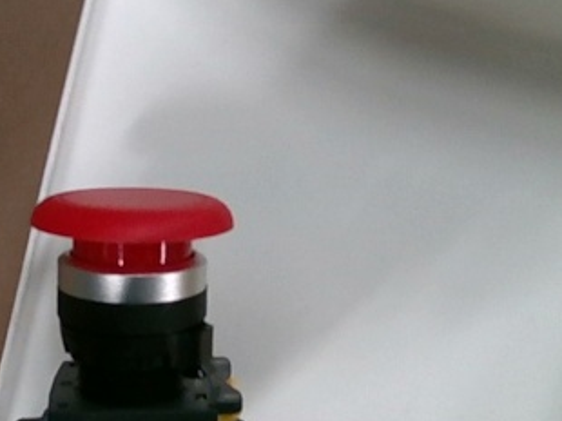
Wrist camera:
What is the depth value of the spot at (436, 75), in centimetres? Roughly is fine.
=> 22
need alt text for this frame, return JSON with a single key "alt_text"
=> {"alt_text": "Red mushroom-head push button with a silver collar and black body in front of a pale surface"}
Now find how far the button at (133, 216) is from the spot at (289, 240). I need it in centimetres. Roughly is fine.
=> 8
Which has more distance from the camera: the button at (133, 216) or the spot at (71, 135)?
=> spot at (71, 135)
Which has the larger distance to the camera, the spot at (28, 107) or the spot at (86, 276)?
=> spot at (28, 107)
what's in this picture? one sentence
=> A red mushroom-style push button with a silver ring and black base sits at the lower left against a whitish surface, with a strip of brown along the left edge.
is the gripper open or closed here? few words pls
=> Can't tell, no gripper visible
